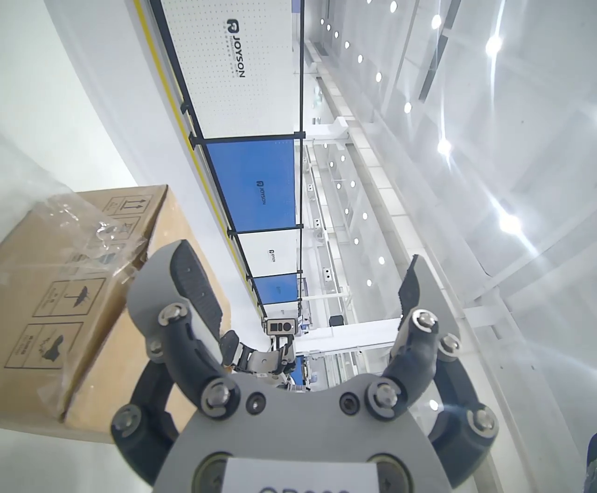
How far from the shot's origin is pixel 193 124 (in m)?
2.10

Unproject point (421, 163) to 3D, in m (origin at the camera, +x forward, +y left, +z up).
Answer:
(8.002, -4.240, 3.002)

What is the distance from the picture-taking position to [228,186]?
2716 mm

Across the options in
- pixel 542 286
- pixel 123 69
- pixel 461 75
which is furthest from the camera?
pixel 461 75

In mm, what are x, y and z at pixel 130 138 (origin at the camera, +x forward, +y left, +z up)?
(1267, 1040, 641)

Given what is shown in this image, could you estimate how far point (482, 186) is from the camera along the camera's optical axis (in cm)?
605.8

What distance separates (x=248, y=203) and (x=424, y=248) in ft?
22.12

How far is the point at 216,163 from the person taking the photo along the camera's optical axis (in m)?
2.46

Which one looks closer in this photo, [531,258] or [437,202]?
[531,258]

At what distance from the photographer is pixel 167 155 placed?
66.92 inches

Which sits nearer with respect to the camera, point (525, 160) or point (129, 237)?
point (129, 237)

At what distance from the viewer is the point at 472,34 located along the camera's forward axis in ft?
18.72

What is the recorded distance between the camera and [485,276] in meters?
5.98

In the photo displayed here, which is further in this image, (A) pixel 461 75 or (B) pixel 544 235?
(A) pixel 461 75

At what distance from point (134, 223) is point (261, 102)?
87.49 inches

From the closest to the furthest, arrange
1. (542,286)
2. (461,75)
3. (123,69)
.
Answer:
(123,69), (542,286), (461,75)

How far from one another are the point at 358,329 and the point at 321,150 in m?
8.58

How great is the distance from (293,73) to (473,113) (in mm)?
7027

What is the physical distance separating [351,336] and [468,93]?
315.61 inches

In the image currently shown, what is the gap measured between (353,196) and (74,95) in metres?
10.11

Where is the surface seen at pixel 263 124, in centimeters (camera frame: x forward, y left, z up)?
(218.8, 40.8, 120.7)

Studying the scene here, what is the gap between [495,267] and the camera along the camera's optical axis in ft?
19.24

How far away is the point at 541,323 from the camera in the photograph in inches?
189.46
